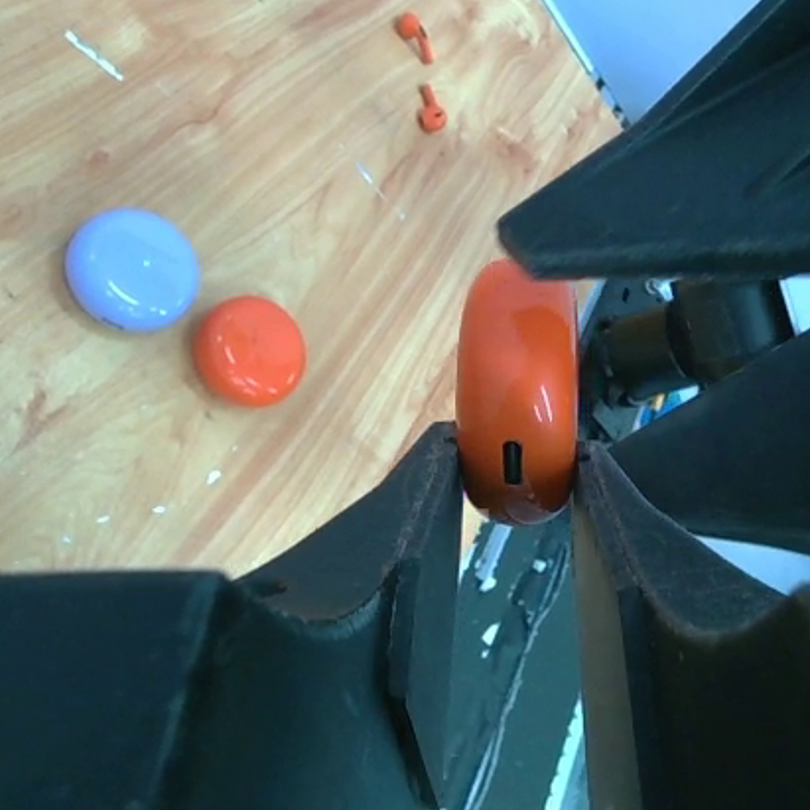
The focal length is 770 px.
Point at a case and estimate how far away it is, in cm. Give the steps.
Pixel: (517, 383)
Opposite edges: (456, 391), (576, 391)
Size in the image = 576 − 456 = 120 px
Actual size ≈ 1.9 cm
Distance = focal length × actual size / size in the image = 770 × 1.9 / 120 = 12.2 cm
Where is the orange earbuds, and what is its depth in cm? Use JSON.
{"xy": [432, 111], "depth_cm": 47.9}
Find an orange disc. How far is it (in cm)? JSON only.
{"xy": [247, 349], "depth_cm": 32.5}
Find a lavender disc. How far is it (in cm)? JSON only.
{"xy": [135, 265], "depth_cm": 29.7}
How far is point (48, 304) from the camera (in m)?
0.289
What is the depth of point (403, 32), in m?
0.482
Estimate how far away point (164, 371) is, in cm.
31.6
